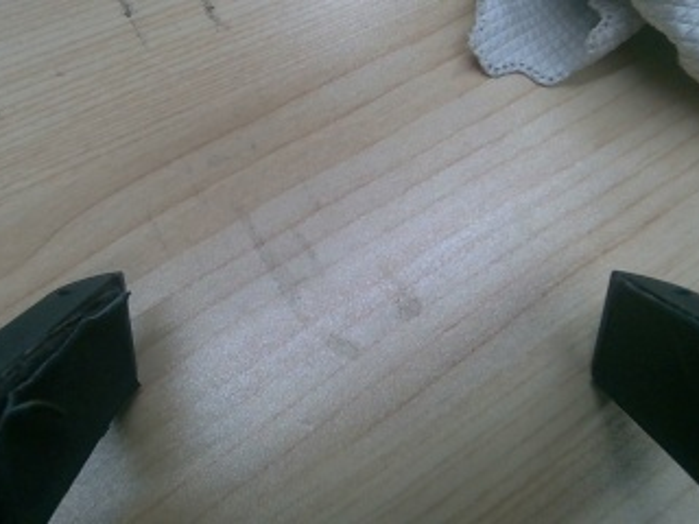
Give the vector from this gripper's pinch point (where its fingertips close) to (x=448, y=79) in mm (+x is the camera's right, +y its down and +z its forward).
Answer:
(26, -56, 15)

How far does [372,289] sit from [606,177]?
65 mm

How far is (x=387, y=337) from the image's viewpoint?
0.102 metres

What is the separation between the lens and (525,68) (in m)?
0.132

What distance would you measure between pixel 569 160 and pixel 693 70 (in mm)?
34

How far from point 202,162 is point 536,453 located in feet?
0.320

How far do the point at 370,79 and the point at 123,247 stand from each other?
7.7 cm

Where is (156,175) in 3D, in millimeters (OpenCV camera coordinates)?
(-48, -21, 113)

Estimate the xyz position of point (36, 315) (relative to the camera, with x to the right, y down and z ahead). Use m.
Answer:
(-0.045, 0.008, 0.065)

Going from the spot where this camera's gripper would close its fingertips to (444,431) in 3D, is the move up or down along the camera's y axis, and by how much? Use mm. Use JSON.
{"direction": "down", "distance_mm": 26}

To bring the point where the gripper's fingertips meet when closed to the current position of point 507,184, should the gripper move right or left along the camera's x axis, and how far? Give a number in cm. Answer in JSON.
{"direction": "right", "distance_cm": 3.7}

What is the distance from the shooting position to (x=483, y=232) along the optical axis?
113mm

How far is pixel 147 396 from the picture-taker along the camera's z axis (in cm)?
9.3

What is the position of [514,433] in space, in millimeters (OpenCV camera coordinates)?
(32, 34, 96)

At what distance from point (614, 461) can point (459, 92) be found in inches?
3.63

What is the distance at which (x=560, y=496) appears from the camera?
0.302ft

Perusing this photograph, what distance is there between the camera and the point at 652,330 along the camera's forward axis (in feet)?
0.251

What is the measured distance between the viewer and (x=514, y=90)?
0.129 meters

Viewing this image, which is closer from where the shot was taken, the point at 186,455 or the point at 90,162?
the point at 186,455

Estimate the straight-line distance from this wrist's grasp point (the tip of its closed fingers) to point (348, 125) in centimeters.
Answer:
4.3

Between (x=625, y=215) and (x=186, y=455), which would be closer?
(x=186, y=455)

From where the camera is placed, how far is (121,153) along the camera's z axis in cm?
11.4

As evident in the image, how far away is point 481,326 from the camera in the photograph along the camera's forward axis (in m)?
0.104

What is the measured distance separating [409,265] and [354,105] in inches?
1.81
